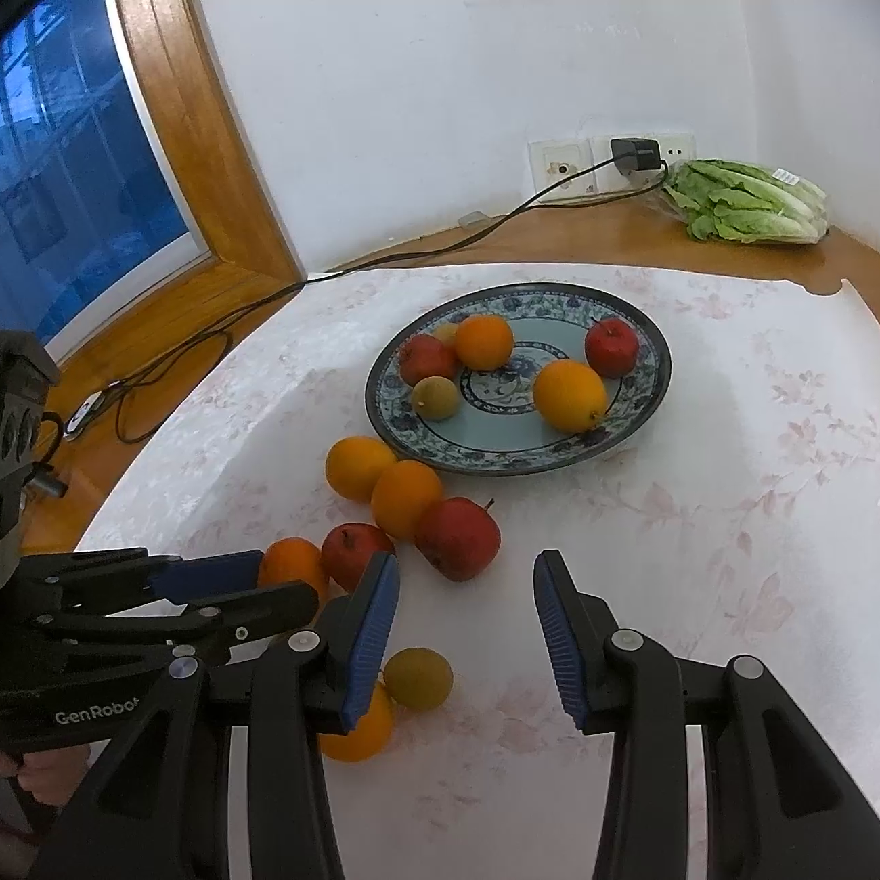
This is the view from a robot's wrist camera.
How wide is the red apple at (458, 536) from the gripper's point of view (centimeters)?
3.2 cm
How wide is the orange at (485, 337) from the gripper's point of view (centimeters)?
3.3 cm
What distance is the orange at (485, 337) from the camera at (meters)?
Roughly 0.227 m from the viewpoint.
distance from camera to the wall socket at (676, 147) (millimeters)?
Its depth is about 427 mm.
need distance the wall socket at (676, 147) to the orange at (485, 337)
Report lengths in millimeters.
Straight line: 523 mm.
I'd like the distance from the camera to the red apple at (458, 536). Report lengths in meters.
Maybe 0.154 m.
